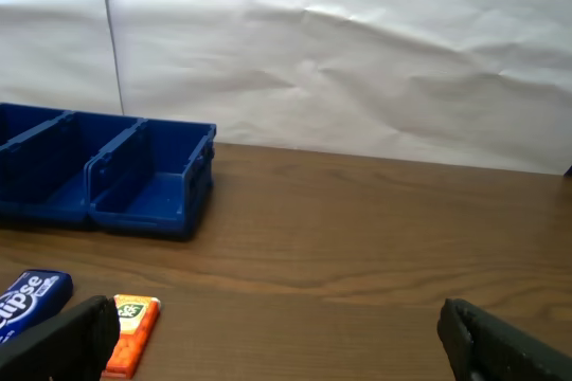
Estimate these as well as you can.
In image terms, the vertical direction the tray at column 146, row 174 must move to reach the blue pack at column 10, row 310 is down.
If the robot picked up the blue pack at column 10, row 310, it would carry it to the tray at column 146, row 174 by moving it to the right in the frame.
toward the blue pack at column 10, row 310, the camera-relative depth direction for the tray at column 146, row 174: closer
